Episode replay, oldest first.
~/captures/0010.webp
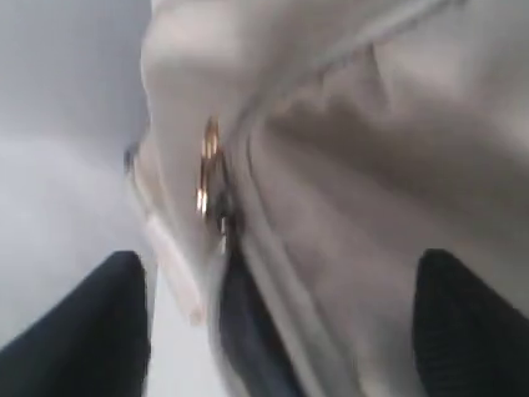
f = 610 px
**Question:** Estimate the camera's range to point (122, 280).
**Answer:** About 10.4 centimeters.

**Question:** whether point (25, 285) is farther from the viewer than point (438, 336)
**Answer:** yep

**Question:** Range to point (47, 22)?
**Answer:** Around 48.7 centimeters.

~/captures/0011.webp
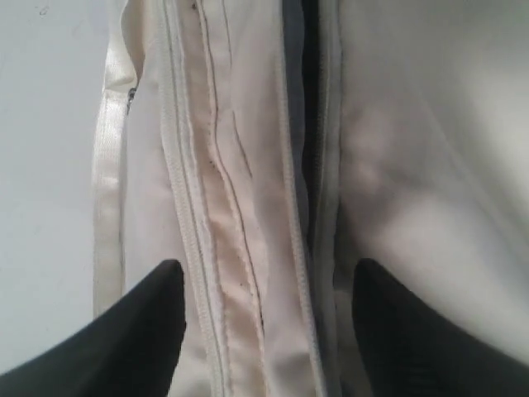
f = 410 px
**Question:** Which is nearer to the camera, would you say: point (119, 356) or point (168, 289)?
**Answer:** Point (119, 356) is closest.

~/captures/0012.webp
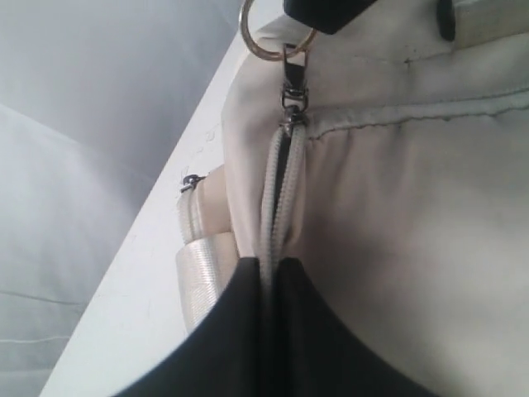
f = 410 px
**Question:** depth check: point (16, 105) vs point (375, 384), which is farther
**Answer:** That would be point (16, 105).

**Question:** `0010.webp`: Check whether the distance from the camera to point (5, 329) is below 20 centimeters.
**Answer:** nope

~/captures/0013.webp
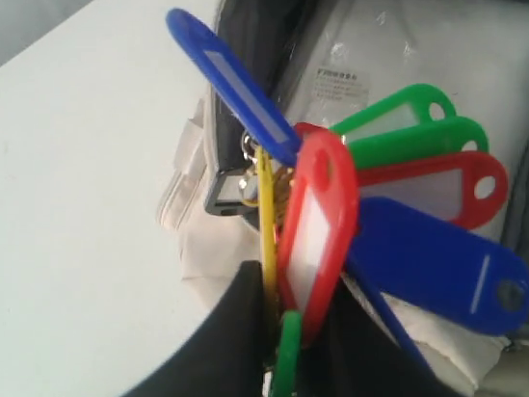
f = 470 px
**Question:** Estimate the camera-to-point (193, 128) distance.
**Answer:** Point (193, 128) sits about 37.0 centimeters away.

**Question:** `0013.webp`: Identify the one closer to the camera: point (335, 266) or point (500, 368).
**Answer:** That's point (335, 266).

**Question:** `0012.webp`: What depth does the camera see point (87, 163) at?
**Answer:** It's 45.6 centimeters away.

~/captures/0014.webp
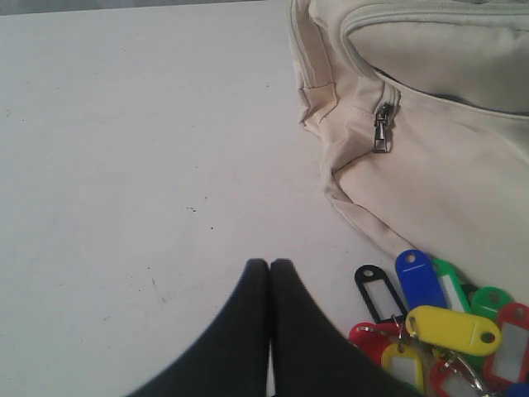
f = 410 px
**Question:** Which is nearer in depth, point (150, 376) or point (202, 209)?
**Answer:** Point (150, 376) is the nearer one.

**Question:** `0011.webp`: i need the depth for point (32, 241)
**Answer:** Roughly 29.3 centimeters from the viewpoint.

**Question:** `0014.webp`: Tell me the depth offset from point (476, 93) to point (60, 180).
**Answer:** That's about 14.1 centimeters.

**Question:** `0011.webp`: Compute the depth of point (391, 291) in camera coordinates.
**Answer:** Its depth is about 9.8 centimeters.

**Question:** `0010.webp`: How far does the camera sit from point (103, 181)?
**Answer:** Close to 53.9 centimeters.

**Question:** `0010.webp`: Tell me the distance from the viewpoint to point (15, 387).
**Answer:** The camera is 7.6 centimeters from point (15, 387).

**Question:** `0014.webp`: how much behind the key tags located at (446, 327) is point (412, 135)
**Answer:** Just about 9.8 centimeters.

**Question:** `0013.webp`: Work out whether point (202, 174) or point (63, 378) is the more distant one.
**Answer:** That's point (63, 378).

